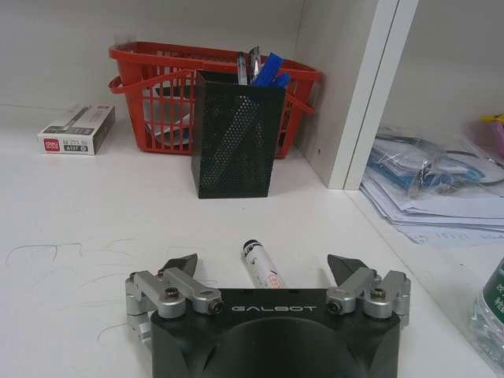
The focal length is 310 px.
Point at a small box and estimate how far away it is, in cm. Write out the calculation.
Location: (77, 133)
Edge pixels: (43, 129), (109, 129)
Apparent span = 109 − 43 = 66 px
Actual span ≈ 7.8 cm
Depth = focal length × actual span ÷ apparent span = 310 × 7.8 ÷ 66 = 36.6 cm
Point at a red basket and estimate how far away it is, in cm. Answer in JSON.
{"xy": [156, 78], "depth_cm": 31.6}
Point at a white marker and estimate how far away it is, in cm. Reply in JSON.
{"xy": [261, 268], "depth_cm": 20.4}
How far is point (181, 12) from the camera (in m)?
0.454
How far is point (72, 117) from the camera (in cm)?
39.8
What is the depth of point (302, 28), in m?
0.464
